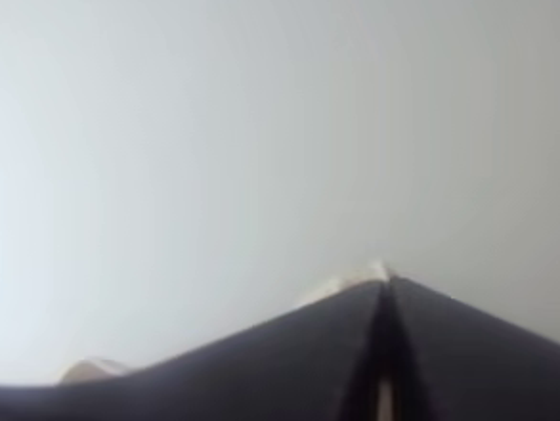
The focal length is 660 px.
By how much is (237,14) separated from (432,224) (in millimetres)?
339

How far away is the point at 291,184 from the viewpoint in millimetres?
758

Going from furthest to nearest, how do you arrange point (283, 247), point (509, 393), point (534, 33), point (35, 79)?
point (35, 79), point (283, 247), point (534, 33), point (509, 393)

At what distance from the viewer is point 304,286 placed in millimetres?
760

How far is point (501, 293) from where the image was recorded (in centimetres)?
69.9

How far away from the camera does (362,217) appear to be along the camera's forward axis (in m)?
0.737

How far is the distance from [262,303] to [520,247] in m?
0.304

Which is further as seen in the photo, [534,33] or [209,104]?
[209,104]

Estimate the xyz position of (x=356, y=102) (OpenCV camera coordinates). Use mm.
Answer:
(86, -122, 732)

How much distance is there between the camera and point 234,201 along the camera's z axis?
2.555ft

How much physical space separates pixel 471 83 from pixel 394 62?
0.294 ft

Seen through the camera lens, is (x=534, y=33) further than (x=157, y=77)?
No

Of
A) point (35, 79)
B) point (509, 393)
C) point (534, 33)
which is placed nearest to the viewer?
point (509, 393)

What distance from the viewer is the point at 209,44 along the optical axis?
2.554 feet

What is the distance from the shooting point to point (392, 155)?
724mm

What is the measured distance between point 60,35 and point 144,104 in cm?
17.0

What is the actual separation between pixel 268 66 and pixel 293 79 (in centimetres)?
3.5

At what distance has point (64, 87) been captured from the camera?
0.841m

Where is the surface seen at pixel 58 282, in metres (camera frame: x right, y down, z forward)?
(-0.303, 0.102, 0.857)

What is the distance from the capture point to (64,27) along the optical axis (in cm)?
83.9

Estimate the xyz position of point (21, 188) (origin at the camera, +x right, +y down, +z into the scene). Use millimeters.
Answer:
(-361, -22, 869)

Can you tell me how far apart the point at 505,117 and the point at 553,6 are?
0.458 feet
